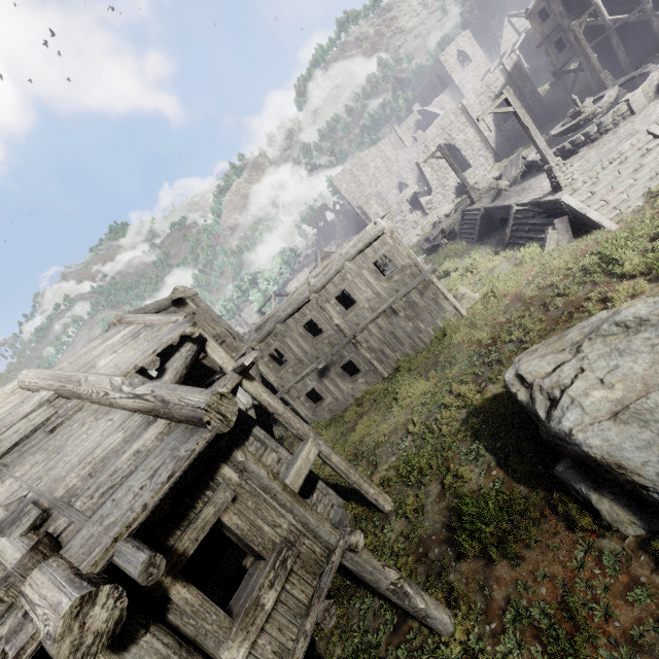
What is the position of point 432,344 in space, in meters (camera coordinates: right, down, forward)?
(4.71, 0.68, 15.01)

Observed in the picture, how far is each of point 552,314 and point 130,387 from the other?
39.5 feet

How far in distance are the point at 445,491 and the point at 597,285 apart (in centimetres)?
804

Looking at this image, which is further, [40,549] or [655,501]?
[655,501]

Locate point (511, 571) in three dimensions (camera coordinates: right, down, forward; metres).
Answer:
(3.38, 4.50, 6.12)

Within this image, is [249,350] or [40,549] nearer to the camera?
[40,549]

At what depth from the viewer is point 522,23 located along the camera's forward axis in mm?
46938

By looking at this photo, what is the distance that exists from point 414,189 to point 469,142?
60.7 ft

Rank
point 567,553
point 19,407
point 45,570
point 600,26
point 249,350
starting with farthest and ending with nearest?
point 600,26, point 249,350, point 19,407, point 567,553, point 45,570

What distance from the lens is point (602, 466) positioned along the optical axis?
5359mm

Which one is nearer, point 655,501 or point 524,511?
point 655,501

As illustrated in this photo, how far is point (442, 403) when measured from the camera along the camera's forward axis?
1138 cm

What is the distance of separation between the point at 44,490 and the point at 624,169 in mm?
19208

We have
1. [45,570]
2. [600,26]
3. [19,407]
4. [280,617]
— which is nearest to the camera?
[45,570]

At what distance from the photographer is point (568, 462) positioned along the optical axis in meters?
6.14

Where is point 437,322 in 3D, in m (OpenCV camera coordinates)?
(4.98, -0.31, 15.25)

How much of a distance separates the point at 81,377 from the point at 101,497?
10.1ft

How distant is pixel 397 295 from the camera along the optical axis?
48.9 ft

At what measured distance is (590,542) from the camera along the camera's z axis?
5.59 metres

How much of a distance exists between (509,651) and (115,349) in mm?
9399

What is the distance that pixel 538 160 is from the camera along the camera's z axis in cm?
1814

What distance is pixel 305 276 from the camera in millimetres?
66625

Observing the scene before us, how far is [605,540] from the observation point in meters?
5.51
